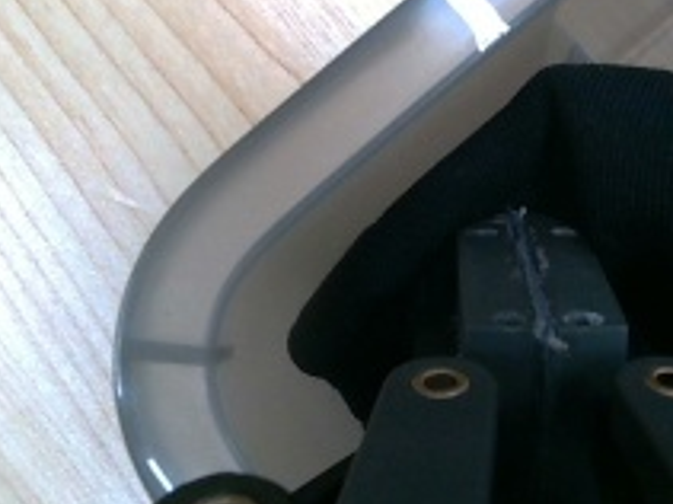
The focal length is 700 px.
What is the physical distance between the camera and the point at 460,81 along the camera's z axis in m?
0.067

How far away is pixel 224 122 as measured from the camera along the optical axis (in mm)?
152

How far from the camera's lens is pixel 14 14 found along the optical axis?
6.29 inches

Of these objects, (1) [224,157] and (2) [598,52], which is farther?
(2) [598,52]

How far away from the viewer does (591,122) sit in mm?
78

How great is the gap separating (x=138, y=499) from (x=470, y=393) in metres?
0.110

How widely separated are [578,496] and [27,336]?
124 millimetres

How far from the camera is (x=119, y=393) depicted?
72 mm

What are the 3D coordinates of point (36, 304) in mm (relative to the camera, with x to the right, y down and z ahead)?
(-62, 11, 159)

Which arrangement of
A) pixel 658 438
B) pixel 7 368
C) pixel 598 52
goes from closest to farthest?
pixel 658 438 < pixel 598 52 < pixel 7 368

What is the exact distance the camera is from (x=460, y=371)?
7.0 cm

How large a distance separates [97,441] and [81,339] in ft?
0.071

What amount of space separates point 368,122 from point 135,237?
0.327ft

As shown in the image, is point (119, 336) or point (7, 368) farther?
point (7, 368)

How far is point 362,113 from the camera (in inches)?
2.64

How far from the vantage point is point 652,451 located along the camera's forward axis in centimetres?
5.8

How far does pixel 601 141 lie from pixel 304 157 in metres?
0.036

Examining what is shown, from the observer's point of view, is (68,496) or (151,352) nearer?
(151,352)

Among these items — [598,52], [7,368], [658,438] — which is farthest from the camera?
[7,368]

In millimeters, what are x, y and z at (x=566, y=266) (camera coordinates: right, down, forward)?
(28, 2, 83)

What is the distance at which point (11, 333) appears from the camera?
16.0 cm

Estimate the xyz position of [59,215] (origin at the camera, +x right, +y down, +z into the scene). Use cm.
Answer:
(-5.7, -0.8, 15.8)
